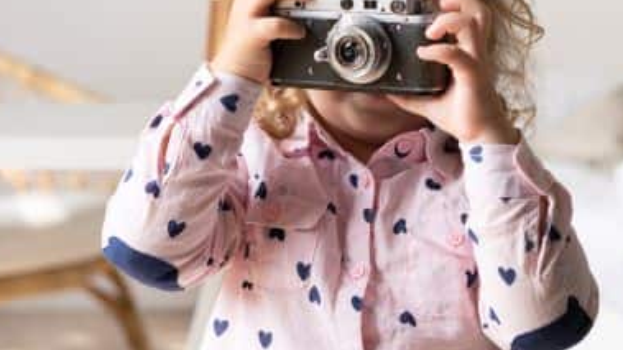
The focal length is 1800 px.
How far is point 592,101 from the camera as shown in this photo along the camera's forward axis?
3742mm

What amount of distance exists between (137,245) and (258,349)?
0.12 m

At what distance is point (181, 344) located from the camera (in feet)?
12.6

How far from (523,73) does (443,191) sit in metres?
0.13

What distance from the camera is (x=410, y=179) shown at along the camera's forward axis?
1324 millimetres

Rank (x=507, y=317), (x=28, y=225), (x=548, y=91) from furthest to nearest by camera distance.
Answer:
(x=548, y=91), (x=28, y=225), (x=507, y=317)

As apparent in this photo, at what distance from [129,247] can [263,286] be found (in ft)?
0.37

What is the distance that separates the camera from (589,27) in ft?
13.5

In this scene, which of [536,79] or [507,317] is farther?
[536,79]

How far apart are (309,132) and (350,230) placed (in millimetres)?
86

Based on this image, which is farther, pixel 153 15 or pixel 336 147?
pixel 153 15

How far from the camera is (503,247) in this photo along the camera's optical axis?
3.98 ft

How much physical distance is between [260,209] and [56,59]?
2.74 m

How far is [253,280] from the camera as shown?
1.32 metres

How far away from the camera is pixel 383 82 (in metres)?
1.25

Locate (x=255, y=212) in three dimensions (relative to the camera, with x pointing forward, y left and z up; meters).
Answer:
(1.32, 0.04, -0.03)

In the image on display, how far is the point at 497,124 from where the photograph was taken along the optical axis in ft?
4.02

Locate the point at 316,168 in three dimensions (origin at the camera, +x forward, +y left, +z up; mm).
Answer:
(1334, -4, 5)

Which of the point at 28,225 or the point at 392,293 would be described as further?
the point at 28,225

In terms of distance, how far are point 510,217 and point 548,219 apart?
29 mm

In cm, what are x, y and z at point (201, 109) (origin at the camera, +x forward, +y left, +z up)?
(125, 8, 5)

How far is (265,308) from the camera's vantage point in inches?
51.8

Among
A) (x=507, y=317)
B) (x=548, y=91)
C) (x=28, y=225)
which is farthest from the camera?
(x=548, y=91)
